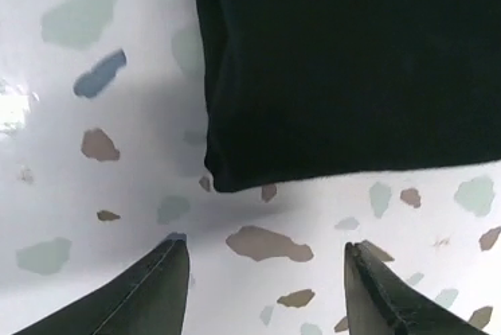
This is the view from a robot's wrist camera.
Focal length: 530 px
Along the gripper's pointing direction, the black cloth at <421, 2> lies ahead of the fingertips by 5 cm.
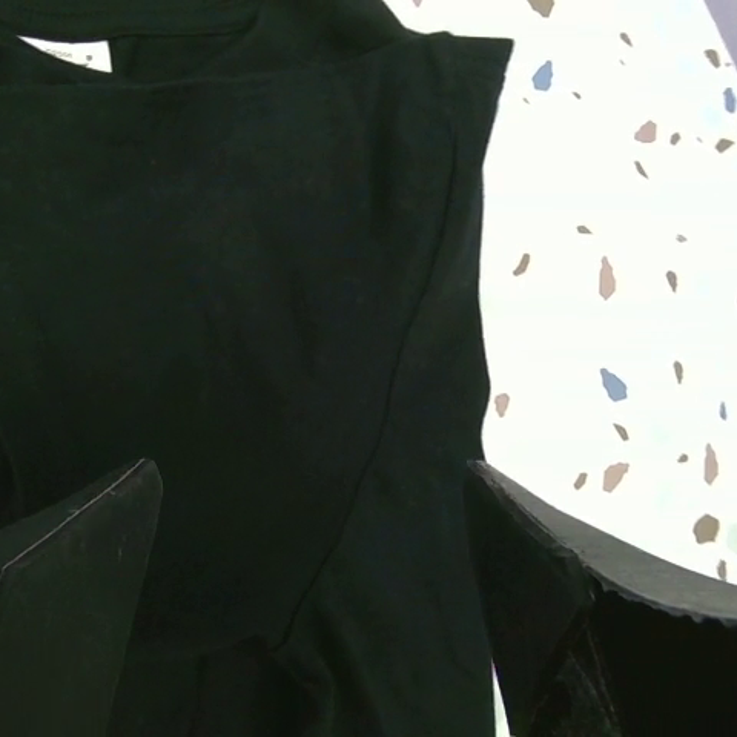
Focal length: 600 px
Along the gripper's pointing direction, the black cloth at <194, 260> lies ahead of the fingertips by 9 cm.
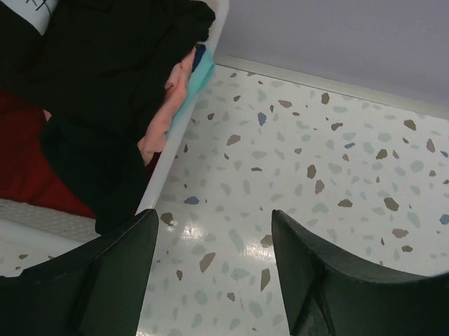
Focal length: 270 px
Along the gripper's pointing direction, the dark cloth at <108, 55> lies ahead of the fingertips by 16 cm.
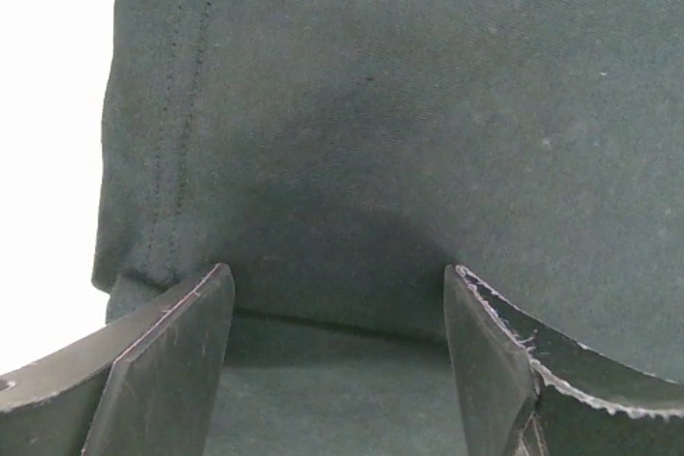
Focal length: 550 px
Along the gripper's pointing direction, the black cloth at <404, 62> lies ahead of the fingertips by 3 cm.
